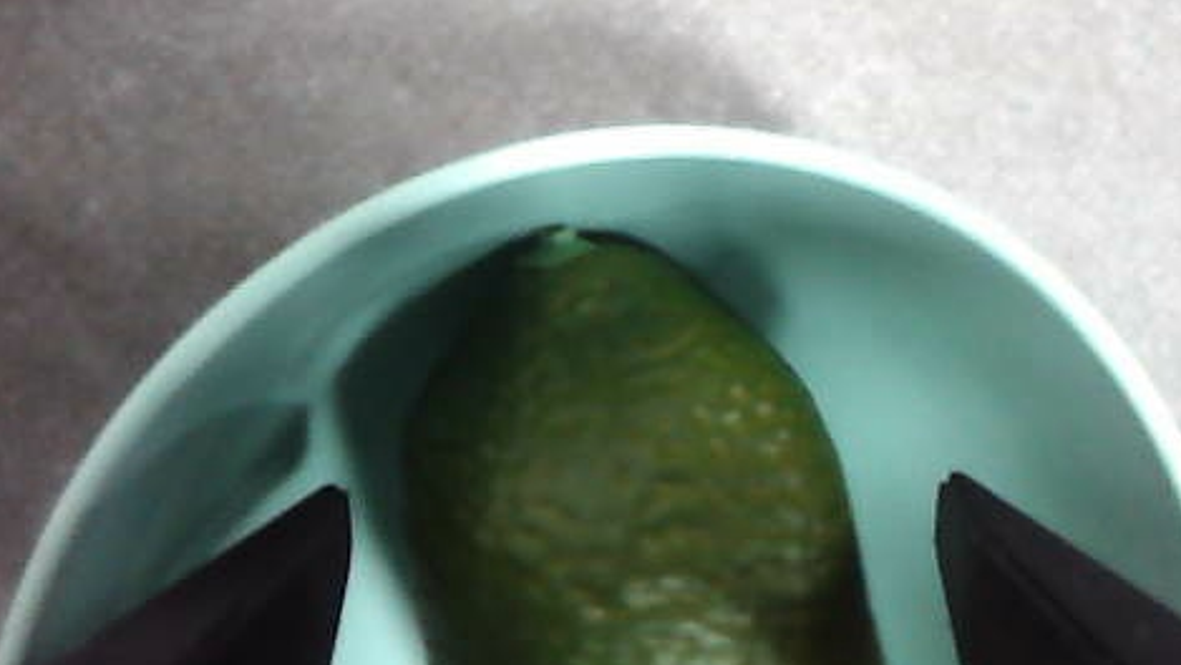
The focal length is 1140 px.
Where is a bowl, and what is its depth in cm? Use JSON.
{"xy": [945, 348], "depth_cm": 13.9}
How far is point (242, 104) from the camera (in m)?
0.15
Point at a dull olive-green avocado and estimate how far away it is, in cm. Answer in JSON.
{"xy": [655, 658], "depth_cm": 10.6}
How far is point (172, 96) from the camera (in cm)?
15.3
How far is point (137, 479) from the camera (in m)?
0.11
